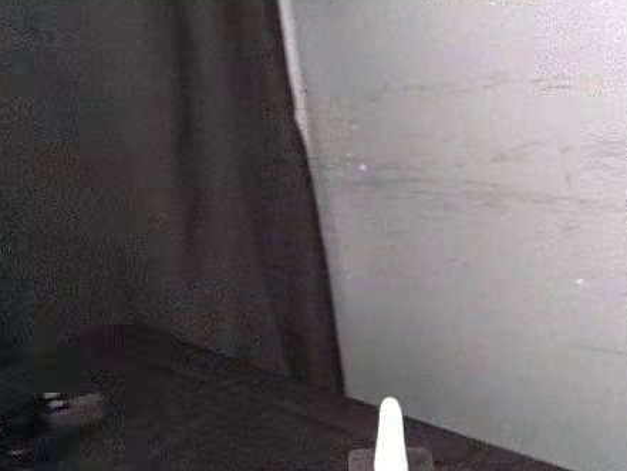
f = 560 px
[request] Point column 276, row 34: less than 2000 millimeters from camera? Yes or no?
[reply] Yes
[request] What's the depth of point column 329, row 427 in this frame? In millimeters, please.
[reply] Roughly 523 millimeters
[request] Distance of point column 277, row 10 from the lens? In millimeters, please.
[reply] Roughly 841 millimeters
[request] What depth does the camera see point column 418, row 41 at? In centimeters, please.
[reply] Roughly 73.1 centimeters
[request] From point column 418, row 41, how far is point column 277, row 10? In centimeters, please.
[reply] Roughly 23.3 centimeters
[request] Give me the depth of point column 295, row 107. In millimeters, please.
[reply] Roughly 871 millimeters
